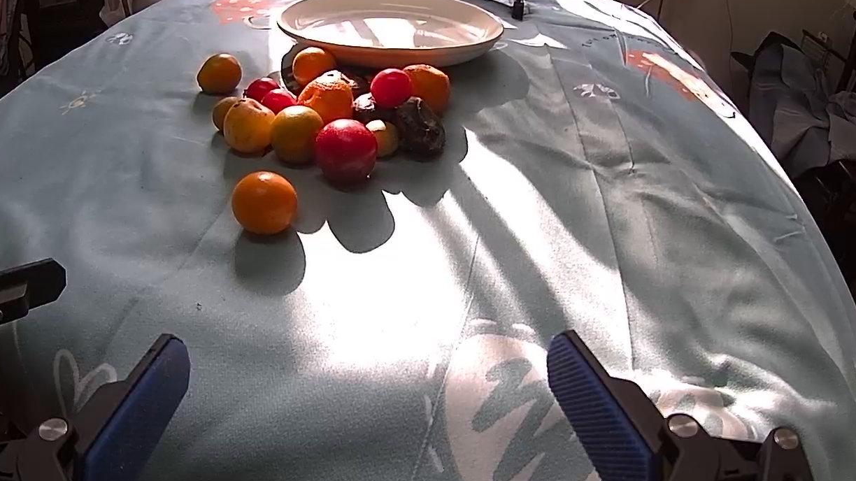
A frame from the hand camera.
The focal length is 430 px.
### For the red apple to reach the empty white plate @ (390, 26), which depth direction relative to the camera is needed: farther or closer?
A. closer
B. farther
B.

### Is the red apple wider than 7.1 cm across?
A. Yes
B. No
B.

### in the photo, does the empty white plate @ (390, 26) have to go down or up to get to the red apple?
A. up
B. down
B.

